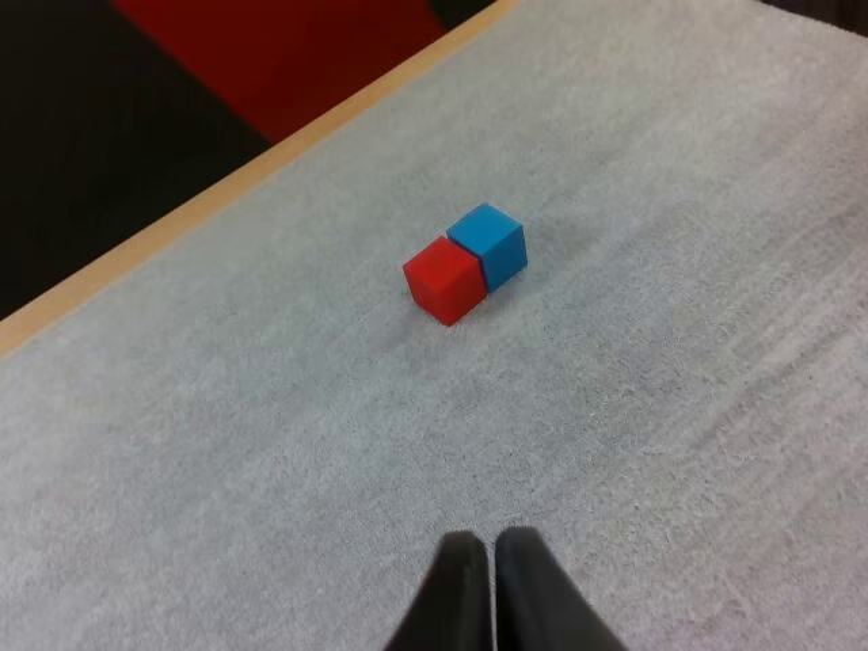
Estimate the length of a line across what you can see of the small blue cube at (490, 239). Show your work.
True span ~ 5.4 cm
Endpoints: (470, 211), (516, 273)
Span in pixels = sqrt((516 - 470)**2 + (273 - 211)**2) = 77 px
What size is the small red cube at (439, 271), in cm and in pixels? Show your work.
True span ~ 5.1 cm
Endpoints: (422, 251), (470, 308)
Span in pixels = sqrt((470 - 422)**2 + (308 - 251)**2) = 75 px
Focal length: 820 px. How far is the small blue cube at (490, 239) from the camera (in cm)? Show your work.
Depth = focal length * true span / span in pixels = 820 * 5.4 / 77 = 57.5 cm
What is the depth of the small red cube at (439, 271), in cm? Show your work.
Depth = focal length * true span / span in pixels = 820 * 5.1 / 75 = 55.8 cm
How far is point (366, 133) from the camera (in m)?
0.734
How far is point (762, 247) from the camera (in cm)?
56.6
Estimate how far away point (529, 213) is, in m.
0.630
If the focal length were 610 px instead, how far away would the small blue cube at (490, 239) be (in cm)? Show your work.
Depth = focal length * true span / span in pixels = 610 * 5.4 / 77 = 42.8 cm
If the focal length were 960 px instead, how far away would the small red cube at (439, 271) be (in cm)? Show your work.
Depth = focal length * true span / span in pixels = 960 * 5.1 / 75 = 65.3 cm
